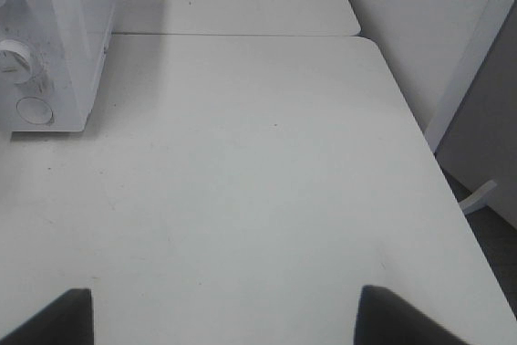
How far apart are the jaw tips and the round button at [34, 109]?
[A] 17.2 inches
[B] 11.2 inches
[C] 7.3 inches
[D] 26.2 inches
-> A
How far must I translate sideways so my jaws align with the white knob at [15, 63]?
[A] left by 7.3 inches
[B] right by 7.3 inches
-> A
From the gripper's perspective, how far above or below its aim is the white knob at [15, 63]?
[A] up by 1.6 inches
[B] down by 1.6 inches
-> A
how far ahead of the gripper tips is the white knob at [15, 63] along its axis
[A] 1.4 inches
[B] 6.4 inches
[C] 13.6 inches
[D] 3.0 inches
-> C
